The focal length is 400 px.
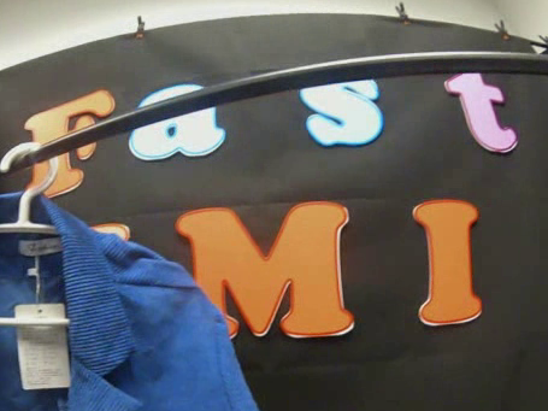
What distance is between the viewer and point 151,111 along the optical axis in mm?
294

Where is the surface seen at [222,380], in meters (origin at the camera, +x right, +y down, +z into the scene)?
(-0.049, 0.200, 0.352)

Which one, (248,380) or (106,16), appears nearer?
(248,380)

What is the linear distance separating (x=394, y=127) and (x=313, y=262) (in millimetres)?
434

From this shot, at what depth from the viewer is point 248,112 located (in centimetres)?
96.4

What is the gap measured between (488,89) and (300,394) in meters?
1.025

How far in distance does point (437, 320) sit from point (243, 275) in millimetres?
446

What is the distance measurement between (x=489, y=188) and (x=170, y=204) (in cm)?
77.4

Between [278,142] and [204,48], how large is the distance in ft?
1.432

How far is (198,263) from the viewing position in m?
0.837

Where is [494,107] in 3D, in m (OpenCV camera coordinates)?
(0.603, -0.333, 0.907)

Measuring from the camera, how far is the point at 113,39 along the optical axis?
3.643 ft

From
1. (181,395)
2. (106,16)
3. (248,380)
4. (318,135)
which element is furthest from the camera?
(106,16)

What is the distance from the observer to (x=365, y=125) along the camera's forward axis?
92.8cm

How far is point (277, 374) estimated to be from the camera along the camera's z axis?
75.8 centimetres

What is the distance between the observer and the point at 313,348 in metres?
0.770

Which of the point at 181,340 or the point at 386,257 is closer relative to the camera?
the point at 181,340

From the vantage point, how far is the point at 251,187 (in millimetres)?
895

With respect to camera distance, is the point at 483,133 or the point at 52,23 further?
the point at 52,23

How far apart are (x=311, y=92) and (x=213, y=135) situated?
0.932 feet

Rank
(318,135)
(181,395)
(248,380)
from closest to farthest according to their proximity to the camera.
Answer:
(181,395) < (248,380) < (318,135)

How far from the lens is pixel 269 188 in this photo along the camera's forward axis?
891 millimetres

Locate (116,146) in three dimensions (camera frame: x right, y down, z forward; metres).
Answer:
(-0.405, -0.192, 0.956)
